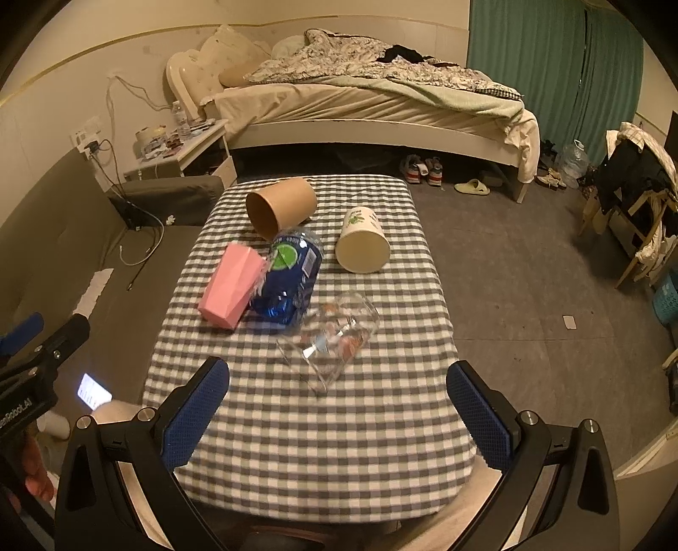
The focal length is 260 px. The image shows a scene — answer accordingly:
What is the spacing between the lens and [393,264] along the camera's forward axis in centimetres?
37.4

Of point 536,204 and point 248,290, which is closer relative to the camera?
point 248,290

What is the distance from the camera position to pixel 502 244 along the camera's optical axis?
3.692ft

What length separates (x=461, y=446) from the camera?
217 millimetres

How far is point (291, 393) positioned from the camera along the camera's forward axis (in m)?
0.266

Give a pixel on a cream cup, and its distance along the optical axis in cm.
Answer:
(362,245), 33.0 cm

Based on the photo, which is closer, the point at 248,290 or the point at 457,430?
the point at 457,430

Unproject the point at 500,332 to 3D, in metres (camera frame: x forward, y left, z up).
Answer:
(0.838, -0.611, -0.184)

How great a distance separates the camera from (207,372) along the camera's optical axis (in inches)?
3.50

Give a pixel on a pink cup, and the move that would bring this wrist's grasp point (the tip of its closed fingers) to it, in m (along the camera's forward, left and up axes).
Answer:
[230,286], offset (0.165, 0.131, 0.033)

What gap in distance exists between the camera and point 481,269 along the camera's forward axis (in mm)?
1029

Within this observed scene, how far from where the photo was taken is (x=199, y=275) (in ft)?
1.212

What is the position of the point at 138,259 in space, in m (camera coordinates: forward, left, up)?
(0.691, 0.677, 0.083)

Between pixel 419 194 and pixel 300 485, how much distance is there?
1461 millimetres

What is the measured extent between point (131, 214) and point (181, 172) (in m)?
0.281

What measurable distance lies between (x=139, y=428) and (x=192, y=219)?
35.47 inches

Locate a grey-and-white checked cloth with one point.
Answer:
[297, 423]

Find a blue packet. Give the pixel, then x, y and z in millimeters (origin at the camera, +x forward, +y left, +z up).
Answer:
[293,271], at (291, 51, 15)

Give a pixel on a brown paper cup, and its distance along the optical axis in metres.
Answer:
(281,205), 0.358 metres

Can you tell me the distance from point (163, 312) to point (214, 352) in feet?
1.369

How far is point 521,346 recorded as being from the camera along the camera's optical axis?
0.794m

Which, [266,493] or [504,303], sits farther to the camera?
[504,303]
